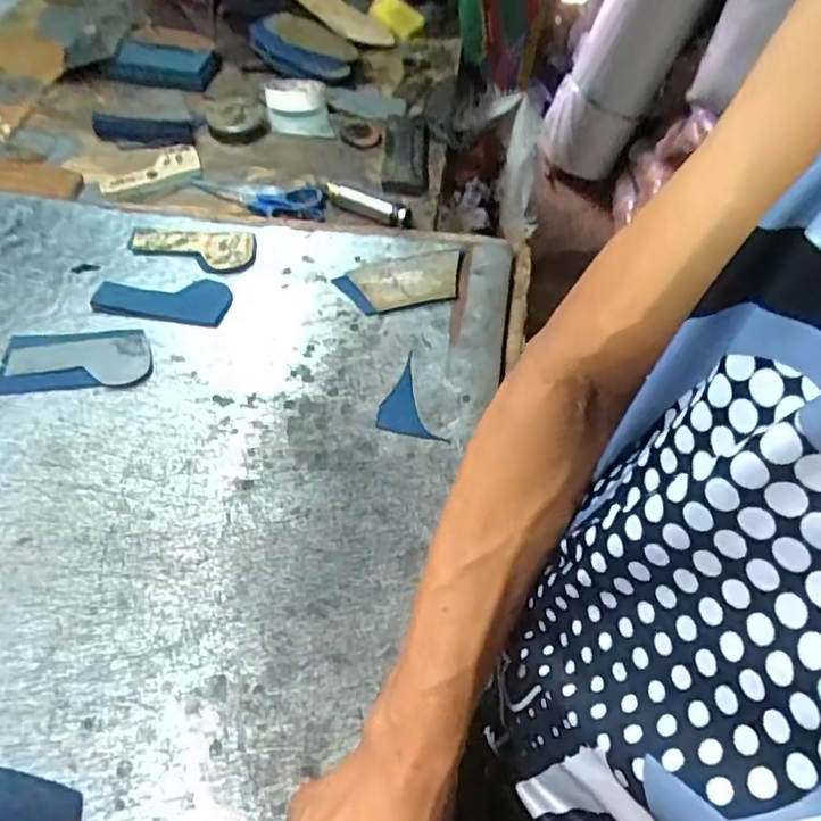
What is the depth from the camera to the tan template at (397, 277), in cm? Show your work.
Edges: (332, 283), (462, 256)
Physical span across the line of sight ≈ 13.5 cm
Apparent span = √((462 − 332)² + (283 − 256)²) = 133 px
Focal length ≈ 650 px
Distance = focal length × physical span / apparent span = 650 × 13.5 / 133 = 66.0 cm
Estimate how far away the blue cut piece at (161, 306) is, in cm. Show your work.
Edges: (98, 288), (230, 306)
Physical span across the line of sight ≈ 13.4 cm
Apparent span = √((230 − 98)² + (306 − 288)²) = 133 px
Distance = focal length × physical span / apparent span = 650 × 13.4 / 133 = 65.5 cm
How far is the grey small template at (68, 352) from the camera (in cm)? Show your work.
Edges: (5, 359), (152, 359)
Physical span across the line of sight ≈ 13.7 cm
Apparent span = 152 − 5 = 147 px
Distance = focal length × physical span / apparent span = 650 × 13.7 / 147 = 60.6 cm
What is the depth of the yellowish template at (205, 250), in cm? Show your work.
Edges: (128, 248), (256, 250)
Physical span across the line of sight ≈ 13.7 cm
Apparent span = √((256 − 128)² + (250 − 248)²) = 128 px
Distance = focal length × physical span / apparent span = 650 × 13.7 / 128 = 69.6 cm
